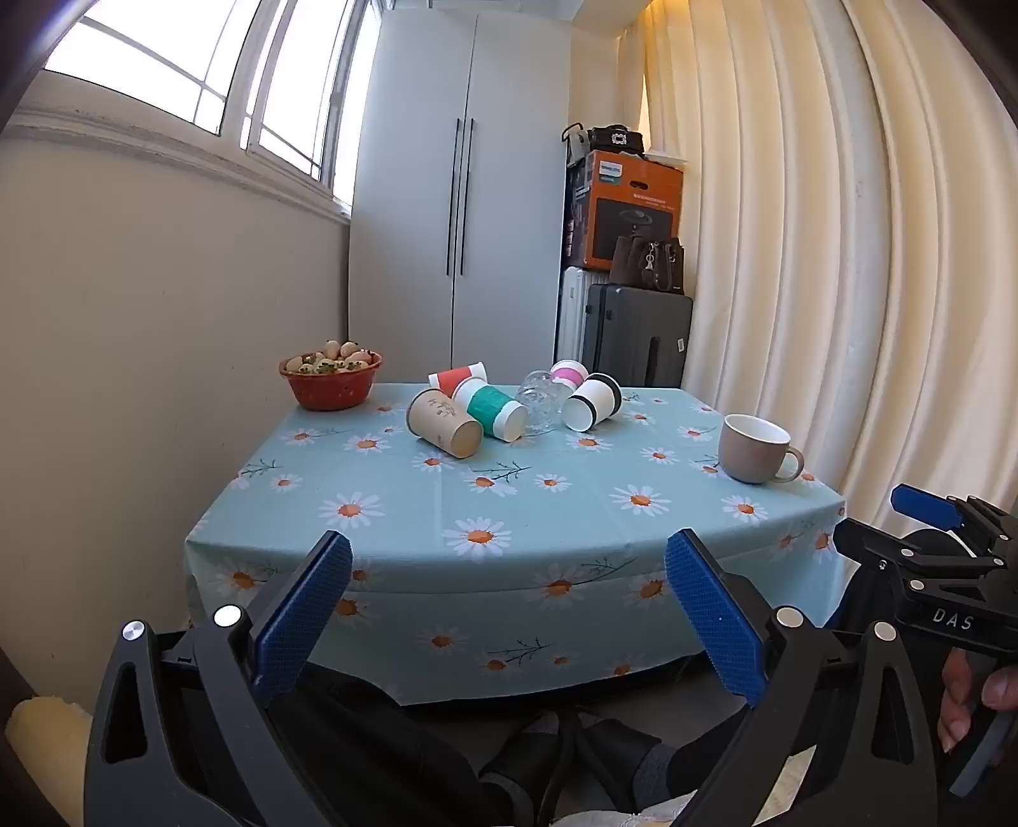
### Viewing this image upside down (turned, not mirrored), which side of the taupe mug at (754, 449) is the brown paper cup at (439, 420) on, left or right?
Options: right | left
right

### Would the taupe mug appear on the left or right if this photo were shown mirrored?
Options: right | left
left

